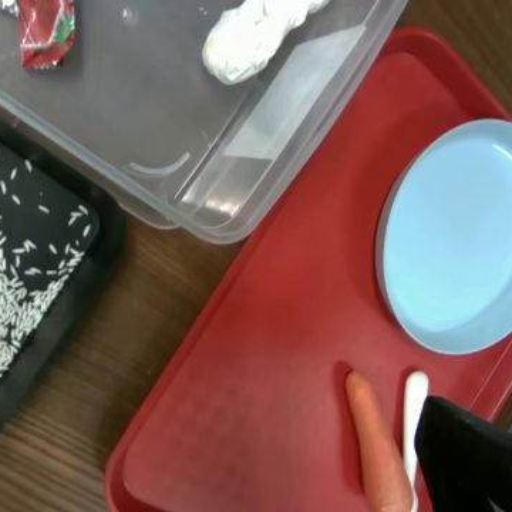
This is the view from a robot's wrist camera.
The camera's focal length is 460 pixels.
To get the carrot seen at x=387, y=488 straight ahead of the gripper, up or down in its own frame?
Go down.

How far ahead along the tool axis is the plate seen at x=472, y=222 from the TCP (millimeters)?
Looks like 282 millimeters.

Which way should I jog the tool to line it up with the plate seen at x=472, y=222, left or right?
Looks like right.

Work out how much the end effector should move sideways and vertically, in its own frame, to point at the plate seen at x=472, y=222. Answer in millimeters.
It's 227 millimeters right and 68 millimeters down.

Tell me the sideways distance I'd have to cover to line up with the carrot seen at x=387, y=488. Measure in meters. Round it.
From here, 0.15 meters right.

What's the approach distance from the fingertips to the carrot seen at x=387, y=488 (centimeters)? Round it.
17 centimeters along the approach axis.

